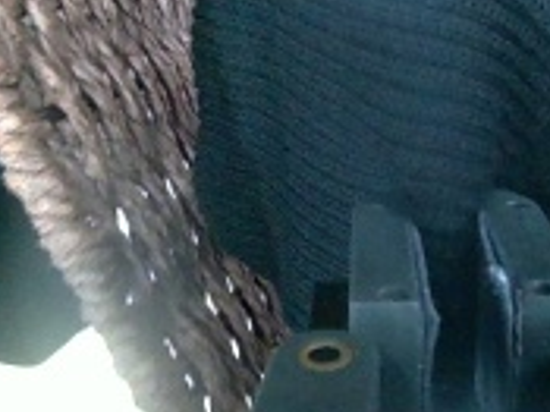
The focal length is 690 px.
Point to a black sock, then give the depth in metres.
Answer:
[407, 95], 0.116 metres

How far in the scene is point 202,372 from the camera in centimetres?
13.2

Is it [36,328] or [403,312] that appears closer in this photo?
[403,312]

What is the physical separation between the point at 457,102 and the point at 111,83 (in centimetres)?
7.3

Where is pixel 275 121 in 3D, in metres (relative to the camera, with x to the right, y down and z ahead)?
(0.001, -0.018, 0.146)

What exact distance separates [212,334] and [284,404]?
0.08 m

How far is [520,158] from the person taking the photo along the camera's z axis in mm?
118

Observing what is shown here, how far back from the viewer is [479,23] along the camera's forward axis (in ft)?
0.36

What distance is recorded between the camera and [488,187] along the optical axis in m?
0.12

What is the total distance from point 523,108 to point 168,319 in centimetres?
7.8

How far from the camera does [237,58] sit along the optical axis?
5.91 inches

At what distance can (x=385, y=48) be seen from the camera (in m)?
0.12

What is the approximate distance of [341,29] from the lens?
0.12m

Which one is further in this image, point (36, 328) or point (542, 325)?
point (36, 328)

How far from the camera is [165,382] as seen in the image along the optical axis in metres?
0.11

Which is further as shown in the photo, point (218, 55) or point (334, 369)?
point (218, 55)

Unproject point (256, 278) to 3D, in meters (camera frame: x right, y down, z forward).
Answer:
(-0.004, 0.018, 0.173)
